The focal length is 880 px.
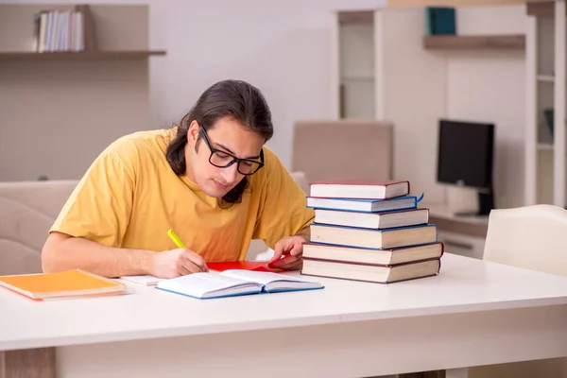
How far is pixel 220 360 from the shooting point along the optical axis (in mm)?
1555

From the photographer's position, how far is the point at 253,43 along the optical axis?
21.6 feet

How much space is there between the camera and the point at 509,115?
5.67m

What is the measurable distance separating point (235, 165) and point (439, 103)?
421 centimetres

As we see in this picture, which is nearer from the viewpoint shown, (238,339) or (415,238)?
(238,339)

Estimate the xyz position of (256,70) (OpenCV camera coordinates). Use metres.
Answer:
(-0.20, -0.89, 6.61)

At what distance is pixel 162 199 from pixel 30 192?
986 millimetres

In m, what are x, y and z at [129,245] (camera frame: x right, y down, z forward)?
(-0.39, 0.14, 2.24)

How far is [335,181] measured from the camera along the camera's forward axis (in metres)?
2.06

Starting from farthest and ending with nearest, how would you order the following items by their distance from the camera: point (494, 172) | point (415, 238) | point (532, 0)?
1. point (494, 172)
2. point (532, 0)
3. point (415, 238)

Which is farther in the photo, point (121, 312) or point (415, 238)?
point (415, 238)

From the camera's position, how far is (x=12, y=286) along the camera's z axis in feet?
5.98

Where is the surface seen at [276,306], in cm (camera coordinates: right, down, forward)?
(-1, 22, 167)

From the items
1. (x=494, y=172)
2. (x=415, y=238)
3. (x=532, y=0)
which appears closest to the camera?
(x=415, y=238)

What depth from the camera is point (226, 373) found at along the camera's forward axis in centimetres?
156

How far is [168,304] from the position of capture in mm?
1682

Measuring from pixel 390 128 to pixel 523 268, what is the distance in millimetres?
3237

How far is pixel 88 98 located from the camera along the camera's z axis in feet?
18.7

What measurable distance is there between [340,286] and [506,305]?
1.17ft

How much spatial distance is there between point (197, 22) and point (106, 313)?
16.5 ft

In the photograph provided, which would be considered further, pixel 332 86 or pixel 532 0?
pixel 332 86

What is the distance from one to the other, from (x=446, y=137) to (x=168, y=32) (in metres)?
2.14

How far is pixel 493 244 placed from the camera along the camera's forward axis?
244cm
